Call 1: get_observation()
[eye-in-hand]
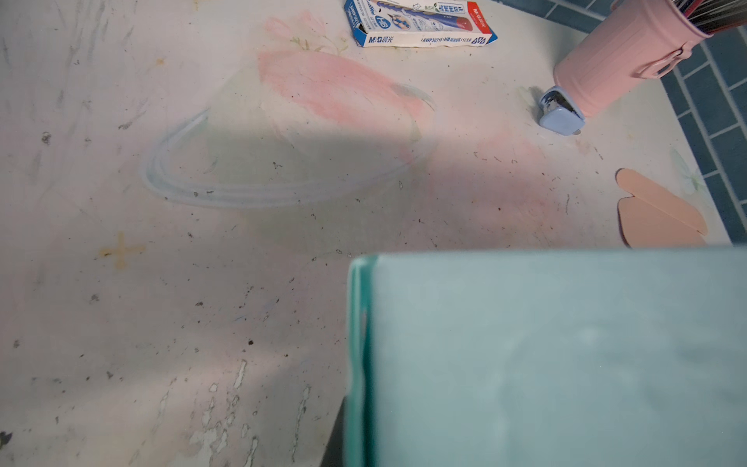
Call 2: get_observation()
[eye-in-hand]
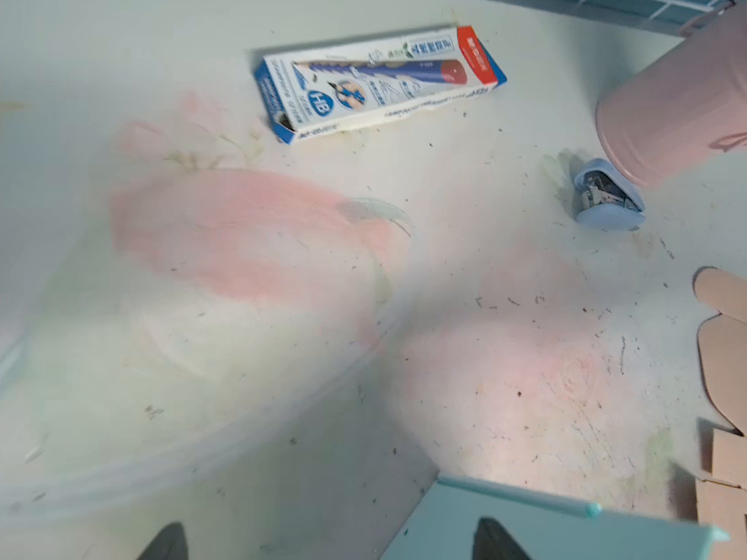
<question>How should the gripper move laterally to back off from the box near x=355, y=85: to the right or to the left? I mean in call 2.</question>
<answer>left</answer>
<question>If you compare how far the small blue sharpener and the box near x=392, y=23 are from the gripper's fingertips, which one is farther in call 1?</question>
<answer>small blue sharpener</answer>
